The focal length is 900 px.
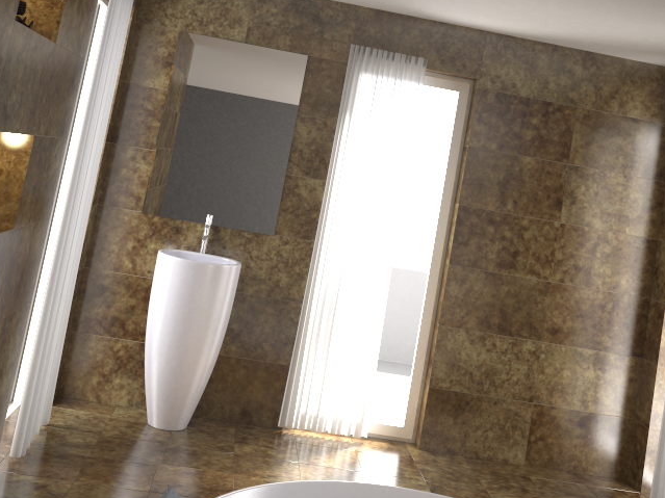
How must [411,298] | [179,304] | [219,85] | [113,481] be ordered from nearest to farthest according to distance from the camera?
[113,481] → [179,304] → [219,85] → [411,298]

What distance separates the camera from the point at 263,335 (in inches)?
213

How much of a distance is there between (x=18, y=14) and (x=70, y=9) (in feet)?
1.57

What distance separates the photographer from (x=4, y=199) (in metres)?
3.46

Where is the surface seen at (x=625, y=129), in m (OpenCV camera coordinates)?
(1.81, -0.73, 5.47)

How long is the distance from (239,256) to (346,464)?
1.27 m

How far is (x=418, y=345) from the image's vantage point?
5593 millimetres

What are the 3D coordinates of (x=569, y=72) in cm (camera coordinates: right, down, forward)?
(146, -107, 540)

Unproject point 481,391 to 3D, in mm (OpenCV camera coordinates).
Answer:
(879, 816, 5544)

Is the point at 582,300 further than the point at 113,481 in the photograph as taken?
Yes

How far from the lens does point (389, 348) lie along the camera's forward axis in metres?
8.11

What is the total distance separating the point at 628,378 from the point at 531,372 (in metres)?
0.60

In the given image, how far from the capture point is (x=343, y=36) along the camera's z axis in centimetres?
527

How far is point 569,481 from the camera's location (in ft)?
17.8

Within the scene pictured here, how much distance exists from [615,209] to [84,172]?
313 centimetres

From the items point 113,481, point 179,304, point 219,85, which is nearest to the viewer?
point 113,481

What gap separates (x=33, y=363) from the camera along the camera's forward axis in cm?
424

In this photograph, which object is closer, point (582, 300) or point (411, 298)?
point (582, 300)

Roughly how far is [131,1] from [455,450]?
3.16m

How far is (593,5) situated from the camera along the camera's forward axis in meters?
4.17

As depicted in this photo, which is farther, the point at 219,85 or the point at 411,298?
the point at 411,298

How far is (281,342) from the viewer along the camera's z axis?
5.42 metres

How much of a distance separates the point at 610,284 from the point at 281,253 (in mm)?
1998
